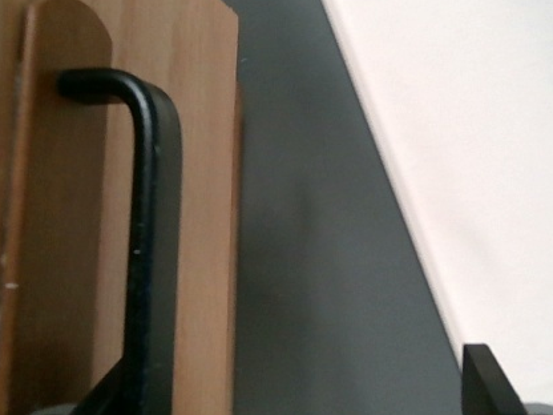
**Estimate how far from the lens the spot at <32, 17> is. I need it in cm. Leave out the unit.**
15.3

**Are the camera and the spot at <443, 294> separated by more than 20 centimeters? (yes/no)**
Yes.

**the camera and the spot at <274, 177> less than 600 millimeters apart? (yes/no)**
Yes.

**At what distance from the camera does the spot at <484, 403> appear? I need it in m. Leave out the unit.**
0.111

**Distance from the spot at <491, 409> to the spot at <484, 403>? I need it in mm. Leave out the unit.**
5

